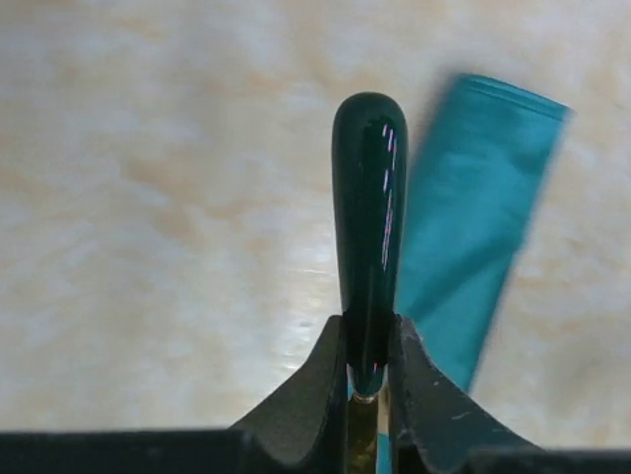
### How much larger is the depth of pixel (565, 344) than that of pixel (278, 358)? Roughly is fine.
About 80 mm.

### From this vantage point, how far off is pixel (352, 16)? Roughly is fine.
I'd say 277 mm.

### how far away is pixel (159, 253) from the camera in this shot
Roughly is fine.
Its depth is about 262 mm.

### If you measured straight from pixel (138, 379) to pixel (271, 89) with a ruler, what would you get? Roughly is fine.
approx 146 mm

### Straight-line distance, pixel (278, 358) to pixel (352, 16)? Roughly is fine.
Roughly 172 mm in a straight line.

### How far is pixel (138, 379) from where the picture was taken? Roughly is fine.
Roughly 268 mm.

